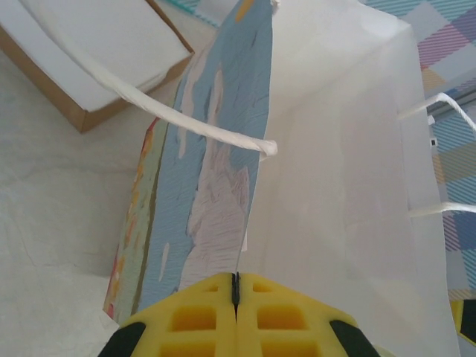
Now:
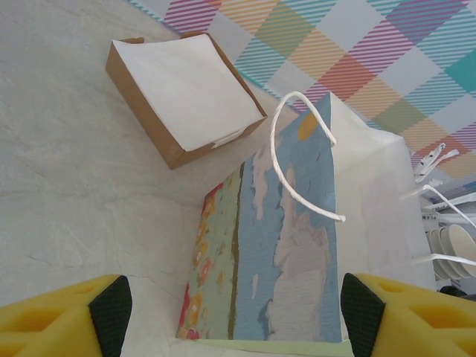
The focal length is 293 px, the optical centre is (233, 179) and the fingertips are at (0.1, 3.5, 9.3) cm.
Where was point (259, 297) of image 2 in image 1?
[166, 282]
